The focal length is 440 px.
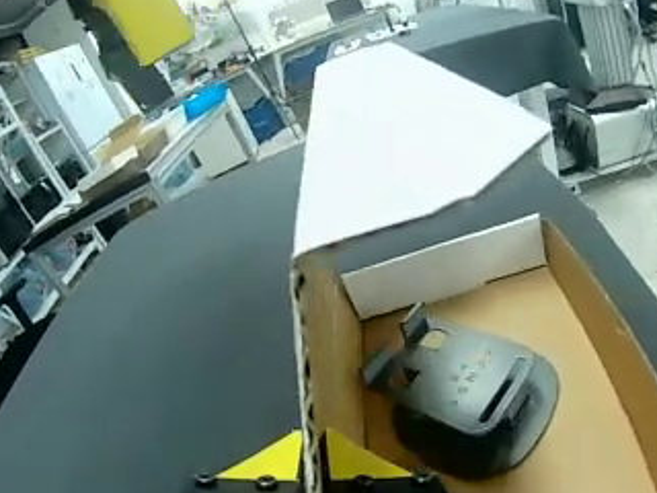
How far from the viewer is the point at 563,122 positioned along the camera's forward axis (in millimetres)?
1529

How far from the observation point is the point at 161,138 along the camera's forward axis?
4.881 ft

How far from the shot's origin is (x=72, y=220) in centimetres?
138.8

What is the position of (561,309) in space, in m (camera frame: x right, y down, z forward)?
(0.149, 0.037, 0.246)

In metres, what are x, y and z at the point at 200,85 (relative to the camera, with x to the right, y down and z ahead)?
(-1.322, -1.715, 4.187)

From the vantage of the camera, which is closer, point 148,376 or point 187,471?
point 187,471

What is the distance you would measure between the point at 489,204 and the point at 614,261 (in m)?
0.138

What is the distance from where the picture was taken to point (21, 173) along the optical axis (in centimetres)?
284.0

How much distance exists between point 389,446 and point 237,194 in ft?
1.694

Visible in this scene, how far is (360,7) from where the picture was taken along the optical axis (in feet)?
12.781

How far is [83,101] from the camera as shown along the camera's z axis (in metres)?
3.449

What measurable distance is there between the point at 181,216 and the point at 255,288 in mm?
344

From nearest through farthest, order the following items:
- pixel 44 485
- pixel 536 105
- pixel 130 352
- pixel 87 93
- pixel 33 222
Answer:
pixel 44 485, pixel 130 352, pixel 536 105, pixel 33 222, pixel 87 93

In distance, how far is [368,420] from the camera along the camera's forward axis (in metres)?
0.239

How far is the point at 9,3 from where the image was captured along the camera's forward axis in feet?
9.355

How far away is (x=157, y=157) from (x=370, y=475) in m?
1.518

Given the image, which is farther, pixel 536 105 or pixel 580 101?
pixel 536 105

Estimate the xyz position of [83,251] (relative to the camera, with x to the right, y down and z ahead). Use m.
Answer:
(-2.015, 0.008, 3.161)

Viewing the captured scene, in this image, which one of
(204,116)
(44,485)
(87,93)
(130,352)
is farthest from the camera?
(87,93)

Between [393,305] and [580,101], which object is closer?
[393,305]

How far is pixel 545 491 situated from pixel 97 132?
13.922 feet

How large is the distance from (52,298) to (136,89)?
3127 mm

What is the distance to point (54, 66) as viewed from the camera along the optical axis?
3110 mm
